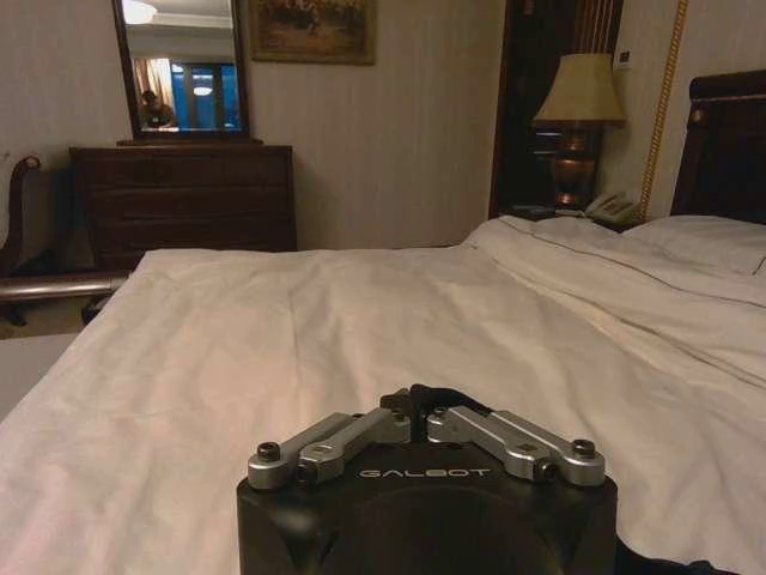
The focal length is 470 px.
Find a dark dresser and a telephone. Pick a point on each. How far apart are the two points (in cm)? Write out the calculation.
Dark dresser: pixel (180, 198), depth ≈ 259.4 cm
Telephone: pixel (612, 211), depth ≈ 206.1 cm
Difference in the image plane ≈ 213.3 cm
Depth difference = 259.4 - 206.1 = 53.3 cm
Straight-line distance = sqrt(difference in the image plane^2 + depth difference^2) = sqrt(213.3^2 + 53.3^2) = 219.9 cm
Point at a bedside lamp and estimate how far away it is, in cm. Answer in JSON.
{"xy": [581, 95], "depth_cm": 211.9}
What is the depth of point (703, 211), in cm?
187.1
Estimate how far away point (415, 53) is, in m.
3.133
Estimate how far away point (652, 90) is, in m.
2.093
